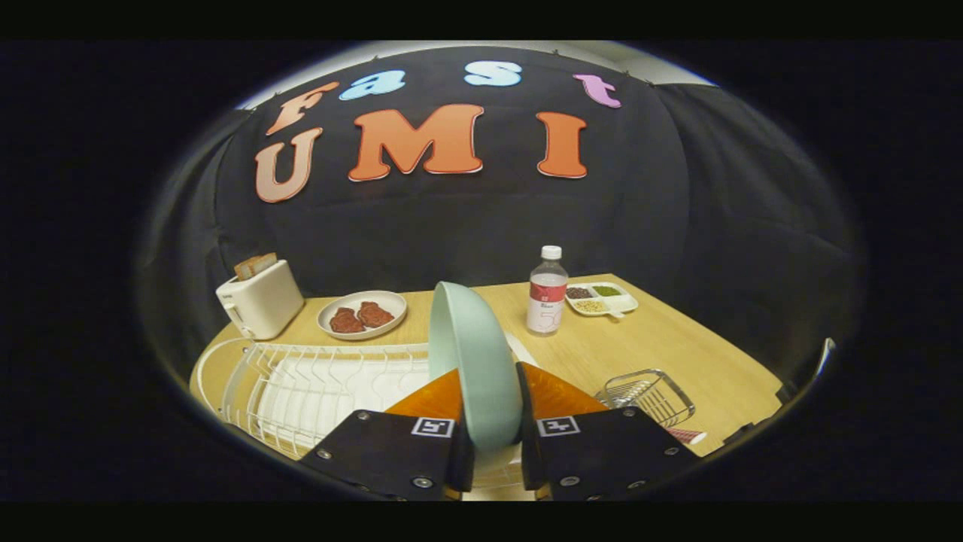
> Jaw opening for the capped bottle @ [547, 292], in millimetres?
About 59 millimetres, judging by the image.
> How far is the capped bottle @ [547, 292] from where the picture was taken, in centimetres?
Roughly 38.1 centimetres from the viewpoint.
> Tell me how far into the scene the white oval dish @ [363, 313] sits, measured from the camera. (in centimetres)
I'd say 44.1 centimetres.
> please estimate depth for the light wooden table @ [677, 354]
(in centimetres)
That's 31.1 centimetres.
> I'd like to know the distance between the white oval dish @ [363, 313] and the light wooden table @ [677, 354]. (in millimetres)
The distance is about 592 millimetres.
